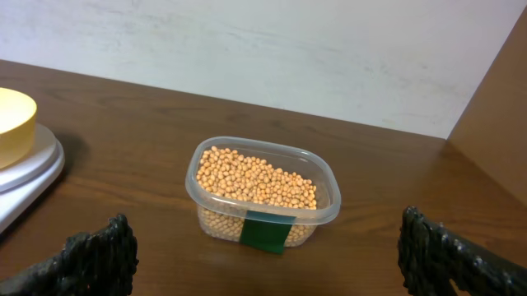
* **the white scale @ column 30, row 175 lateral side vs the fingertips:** left
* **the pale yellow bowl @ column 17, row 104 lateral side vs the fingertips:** left
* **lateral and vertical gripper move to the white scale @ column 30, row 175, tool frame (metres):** left 0.234, down 0.066
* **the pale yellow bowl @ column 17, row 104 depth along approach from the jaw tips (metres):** 0.204
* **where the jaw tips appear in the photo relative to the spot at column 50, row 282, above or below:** above
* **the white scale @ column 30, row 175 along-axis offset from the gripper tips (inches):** 6.2
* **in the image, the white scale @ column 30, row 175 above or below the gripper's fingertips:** above
